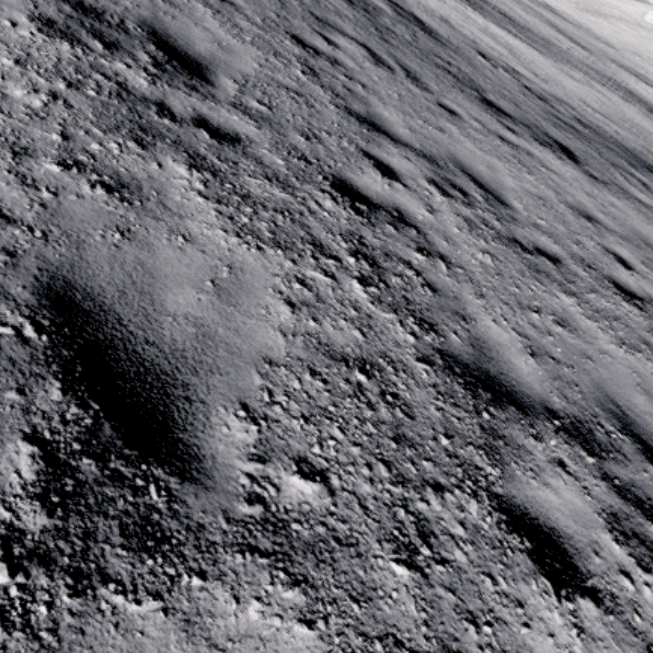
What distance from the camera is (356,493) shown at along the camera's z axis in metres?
2.34

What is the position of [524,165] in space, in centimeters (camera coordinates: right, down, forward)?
(344, -280, 831)

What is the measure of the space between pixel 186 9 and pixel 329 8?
5162 mm

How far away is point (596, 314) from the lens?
208 inches

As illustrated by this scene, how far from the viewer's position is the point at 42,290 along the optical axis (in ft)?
7.57

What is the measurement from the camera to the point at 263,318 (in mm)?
2864

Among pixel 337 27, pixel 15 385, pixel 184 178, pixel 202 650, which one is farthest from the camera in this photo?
pixel 337 27

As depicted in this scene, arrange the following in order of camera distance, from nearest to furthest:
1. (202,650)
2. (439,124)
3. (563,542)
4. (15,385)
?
(202,650)
(15,385)
(563,542)
(439,124)

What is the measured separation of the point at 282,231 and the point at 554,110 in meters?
13.6

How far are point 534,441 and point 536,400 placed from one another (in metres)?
0.45

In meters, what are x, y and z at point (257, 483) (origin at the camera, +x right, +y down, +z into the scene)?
(-0.30, 0.69, 2.14)

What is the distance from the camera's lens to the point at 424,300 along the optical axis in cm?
387

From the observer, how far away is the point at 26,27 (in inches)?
153

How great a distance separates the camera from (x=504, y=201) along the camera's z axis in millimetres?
6539

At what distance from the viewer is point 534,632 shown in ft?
7.43

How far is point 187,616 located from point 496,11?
38679 mm

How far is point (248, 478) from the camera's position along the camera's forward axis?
213 centimetres

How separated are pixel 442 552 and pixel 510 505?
0.65 m

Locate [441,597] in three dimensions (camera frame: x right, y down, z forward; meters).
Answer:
(0.52, 1.22, 2.17)

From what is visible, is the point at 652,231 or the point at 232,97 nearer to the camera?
the point at 232,97

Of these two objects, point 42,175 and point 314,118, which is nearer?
point 42,175

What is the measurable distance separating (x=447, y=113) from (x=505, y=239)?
12.6ft

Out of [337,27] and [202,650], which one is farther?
[337,27]
